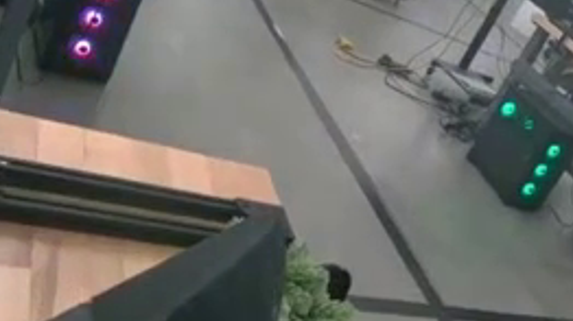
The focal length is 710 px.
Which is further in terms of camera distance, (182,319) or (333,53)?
(333,53)

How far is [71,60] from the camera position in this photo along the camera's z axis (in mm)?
2540

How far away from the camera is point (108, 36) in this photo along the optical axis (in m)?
2.530

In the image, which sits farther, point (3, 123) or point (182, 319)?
point (3, 123)

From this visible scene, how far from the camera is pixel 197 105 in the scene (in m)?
2.819

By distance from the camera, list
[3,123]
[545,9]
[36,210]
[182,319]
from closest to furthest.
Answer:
[182,319] < [36,210] < [3,123] < [545,9]

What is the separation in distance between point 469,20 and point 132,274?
4.304 meters

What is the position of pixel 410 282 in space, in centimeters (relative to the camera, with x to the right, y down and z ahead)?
(42.6, 41.8, 239.6)

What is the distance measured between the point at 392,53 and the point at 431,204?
164.6cm

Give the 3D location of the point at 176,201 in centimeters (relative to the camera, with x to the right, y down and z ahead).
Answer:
(-10.8, 4.2, 77.4)

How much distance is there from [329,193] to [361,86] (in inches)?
47.51

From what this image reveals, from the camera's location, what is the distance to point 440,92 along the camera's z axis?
4.053 meters

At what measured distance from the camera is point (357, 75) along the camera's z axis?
12.549ft

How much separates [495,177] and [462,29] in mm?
1597

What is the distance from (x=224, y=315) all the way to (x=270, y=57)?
11.372 ft

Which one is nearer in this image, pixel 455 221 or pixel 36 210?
pixel 36 210

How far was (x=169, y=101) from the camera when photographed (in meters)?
2.765

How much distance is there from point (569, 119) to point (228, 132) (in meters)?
1.586

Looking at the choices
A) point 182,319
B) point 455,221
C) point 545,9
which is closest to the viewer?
point 182,319

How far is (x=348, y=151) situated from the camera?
303.5 centimetres

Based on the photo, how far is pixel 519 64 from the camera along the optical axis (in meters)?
3.513

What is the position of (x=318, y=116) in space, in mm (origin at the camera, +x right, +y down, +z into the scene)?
(154, -197, 3205)

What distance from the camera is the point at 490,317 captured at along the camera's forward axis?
240.7 centimetres
